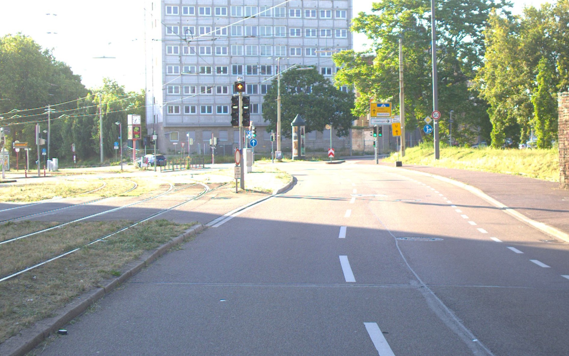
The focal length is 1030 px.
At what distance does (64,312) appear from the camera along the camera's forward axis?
9.63m

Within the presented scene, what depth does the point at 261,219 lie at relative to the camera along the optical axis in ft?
80.8

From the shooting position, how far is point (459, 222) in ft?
79.3

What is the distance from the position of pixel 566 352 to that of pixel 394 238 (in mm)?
10791

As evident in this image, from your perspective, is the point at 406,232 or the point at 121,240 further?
the point at 406,232

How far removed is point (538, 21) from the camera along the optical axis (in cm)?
7200

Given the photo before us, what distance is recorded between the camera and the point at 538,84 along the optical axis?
69.1 meters

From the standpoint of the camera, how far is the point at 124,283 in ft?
39.9

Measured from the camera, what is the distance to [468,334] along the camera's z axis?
943 centimetres

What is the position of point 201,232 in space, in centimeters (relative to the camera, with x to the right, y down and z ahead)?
(-154, 102, 1923)

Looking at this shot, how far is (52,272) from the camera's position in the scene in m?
12.8

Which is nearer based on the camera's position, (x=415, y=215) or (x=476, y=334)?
(x=476, y=334)

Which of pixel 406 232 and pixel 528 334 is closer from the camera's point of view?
pixel 528 334

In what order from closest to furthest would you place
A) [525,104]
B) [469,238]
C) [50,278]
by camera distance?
[50,278] → [469,238] → [525,104]

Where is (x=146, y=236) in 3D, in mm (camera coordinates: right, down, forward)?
(-2450, 1038, 18302)

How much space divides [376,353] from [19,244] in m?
10.4

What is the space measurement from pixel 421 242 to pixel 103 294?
8.90 m

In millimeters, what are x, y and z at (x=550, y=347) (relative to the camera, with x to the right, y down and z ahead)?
(2233, 1415, 8681)

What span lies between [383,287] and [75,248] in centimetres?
555

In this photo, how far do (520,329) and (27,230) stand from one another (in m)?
13.0

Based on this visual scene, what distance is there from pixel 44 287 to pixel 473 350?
16.7 ft

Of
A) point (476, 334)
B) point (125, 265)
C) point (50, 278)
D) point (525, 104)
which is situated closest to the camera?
point (476, 334)

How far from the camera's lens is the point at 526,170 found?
49400 millimetres
